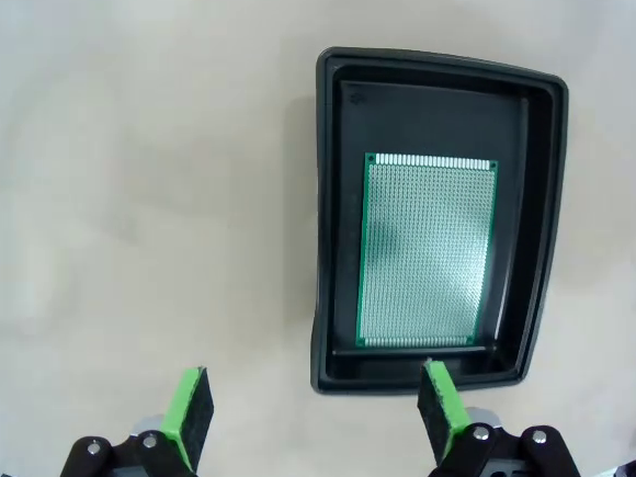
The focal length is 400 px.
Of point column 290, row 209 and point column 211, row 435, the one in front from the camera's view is point column 290, row 209.
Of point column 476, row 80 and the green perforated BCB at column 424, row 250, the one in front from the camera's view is point column 476, row 80.
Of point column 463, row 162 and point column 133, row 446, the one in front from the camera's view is point column 133, row 446.
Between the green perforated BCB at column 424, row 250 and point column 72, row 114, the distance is 23.7 cm.
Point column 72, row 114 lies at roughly 20.9 cm from the camera.
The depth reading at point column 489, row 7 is 19.1 cm.
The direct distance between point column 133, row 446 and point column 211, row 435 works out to 20.6 cm.
